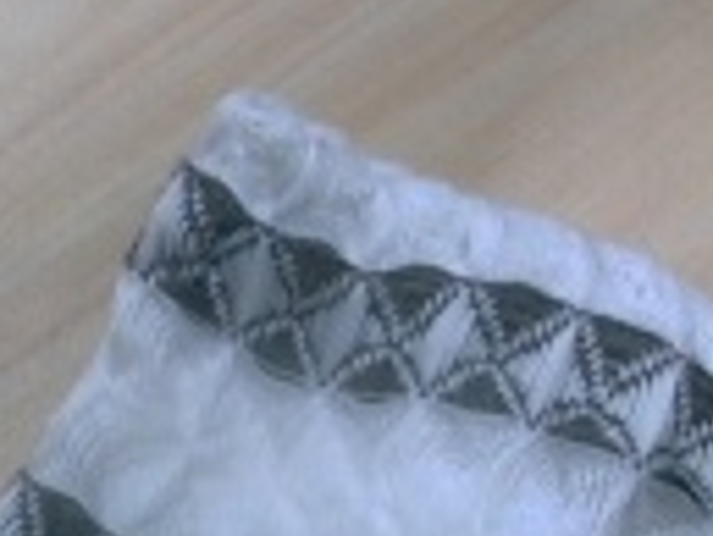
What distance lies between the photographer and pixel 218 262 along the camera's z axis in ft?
0.374

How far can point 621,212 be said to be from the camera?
0.165 metres

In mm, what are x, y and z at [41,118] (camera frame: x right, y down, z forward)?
(-43, -20, 162)

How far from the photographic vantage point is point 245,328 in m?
0.113

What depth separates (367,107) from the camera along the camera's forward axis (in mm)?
170

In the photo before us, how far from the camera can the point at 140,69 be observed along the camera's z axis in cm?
16.9

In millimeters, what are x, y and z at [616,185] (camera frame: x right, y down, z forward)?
(35, -11, 168)

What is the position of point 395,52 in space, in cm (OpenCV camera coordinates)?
(0.5, -3.0, 17.7)

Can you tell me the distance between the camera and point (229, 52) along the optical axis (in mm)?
173

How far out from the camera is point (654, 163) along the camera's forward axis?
17.1cm

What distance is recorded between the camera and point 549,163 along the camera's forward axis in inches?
6.64

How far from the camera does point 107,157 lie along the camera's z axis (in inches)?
6.31
